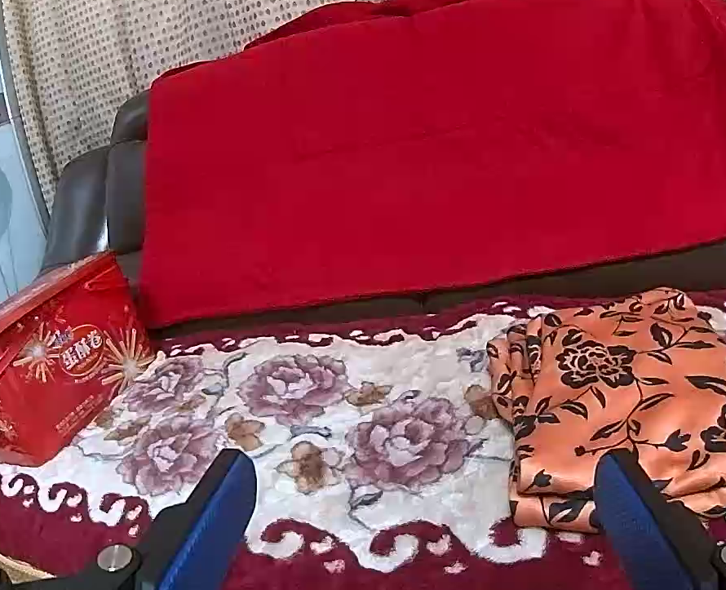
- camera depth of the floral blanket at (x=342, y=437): 52.5 cm
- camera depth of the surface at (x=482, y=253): 73.9 cm
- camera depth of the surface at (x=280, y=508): 44.6 cm
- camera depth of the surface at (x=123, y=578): 6.9 cm
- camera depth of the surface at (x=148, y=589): 6.8 cm
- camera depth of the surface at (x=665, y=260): 65.2 cm
